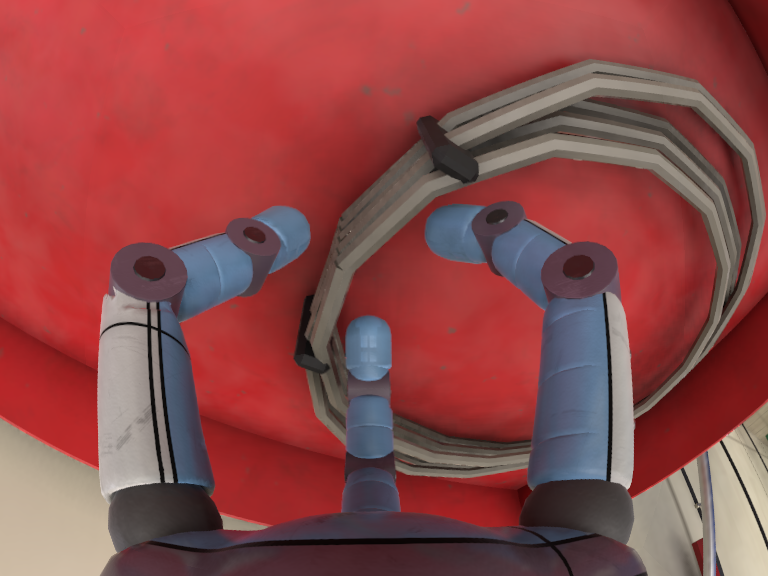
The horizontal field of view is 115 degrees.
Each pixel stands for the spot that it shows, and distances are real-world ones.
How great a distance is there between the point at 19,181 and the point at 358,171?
7.12 inches

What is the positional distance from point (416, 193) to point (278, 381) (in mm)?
160

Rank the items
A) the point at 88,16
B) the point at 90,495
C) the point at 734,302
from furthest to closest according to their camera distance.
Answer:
the point at 90,495, the point at 734,302, the point at 88,16

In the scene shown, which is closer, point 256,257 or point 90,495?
point 256,257

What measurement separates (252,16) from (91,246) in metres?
0.139

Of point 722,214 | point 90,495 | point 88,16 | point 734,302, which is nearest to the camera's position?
point 88,16

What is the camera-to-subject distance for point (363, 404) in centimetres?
13.7

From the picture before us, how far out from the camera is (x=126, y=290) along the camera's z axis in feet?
0.207

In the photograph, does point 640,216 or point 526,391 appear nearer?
point 640,216

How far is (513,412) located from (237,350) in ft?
0.631

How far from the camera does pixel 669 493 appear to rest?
0.621 m

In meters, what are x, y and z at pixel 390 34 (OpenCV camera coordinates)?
(0.002, -0.088, 0.113)

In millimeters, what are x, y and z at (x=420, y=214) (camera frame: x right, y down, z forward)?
(15, -31, 159)

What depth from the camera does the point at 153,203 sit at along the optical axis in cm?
14.8

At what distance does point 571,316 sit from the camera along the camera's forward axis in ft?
0.219

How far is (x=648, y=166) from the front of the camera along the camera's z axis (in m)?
0.104

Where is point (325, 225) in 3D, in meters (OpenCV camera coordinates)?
(-0.025, -0.027, 0.160)

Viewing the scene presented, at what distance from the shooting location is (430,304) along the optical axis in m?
0.190

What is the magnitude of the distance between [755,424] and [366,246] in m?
4.288

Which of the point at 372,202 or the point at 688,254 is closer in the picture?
the point at 372,202

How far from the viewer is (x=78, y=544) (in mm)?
156

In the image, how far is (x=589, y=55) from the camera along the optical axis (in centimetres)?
11.5

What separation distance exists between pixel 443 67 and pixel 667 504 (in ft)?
3.077
